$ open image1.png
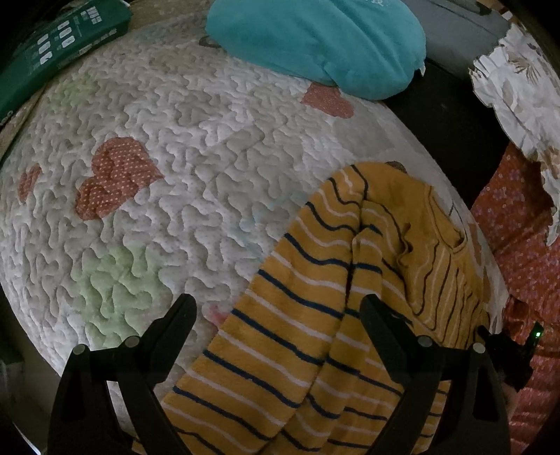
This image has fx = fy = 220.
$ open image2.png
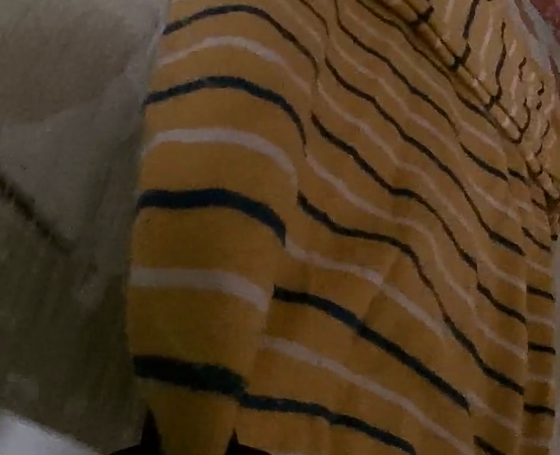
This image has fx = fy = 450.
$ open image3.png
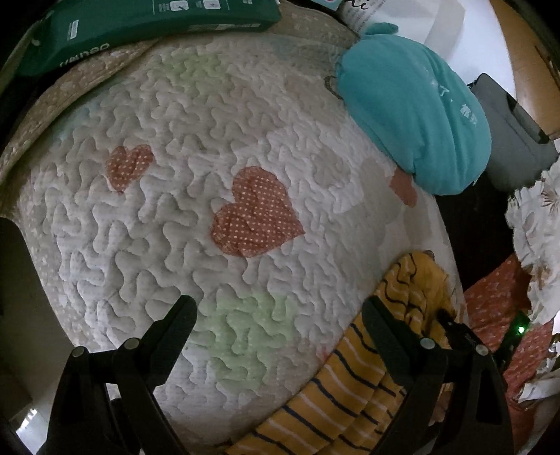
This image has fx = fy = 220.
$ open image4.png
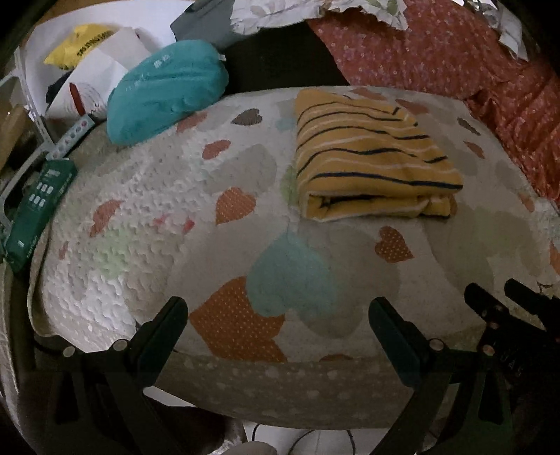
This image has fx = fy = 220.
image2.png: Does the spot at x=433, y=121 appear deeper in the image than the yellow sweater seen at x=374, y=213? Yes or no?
yes

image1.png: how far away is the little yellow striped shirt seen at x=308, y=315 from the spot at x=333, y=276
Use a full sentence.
The distance separating the spot at x=333, y=276 and the little yellow striped shirt seen at x=308, y=315 is roughly 39 mm.

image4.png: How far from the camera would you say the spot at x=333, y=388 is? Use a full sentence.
Relative to the camera, the spot at x=333, y=388 sits at a depth of 143 mm.

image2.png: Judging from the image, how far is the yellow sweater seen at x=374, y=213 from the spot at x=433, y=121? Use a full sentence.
The distance from the yellow sweater seen at x=374, y=213 to the spot at x=433, y=121 is 98 mm.

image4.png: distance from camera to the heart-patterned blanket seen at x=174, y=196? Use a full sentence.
The distance between the lens and the heart-patterned blanket seen at x=174, y=196 is 311 mm.

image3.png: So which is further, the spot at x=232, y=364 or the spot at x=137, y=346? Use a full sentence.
Checking the spot at x=232, y=364 against the spot at x=137, y=346, the farther from the camera turns out to be the spot at x=232, y=364.

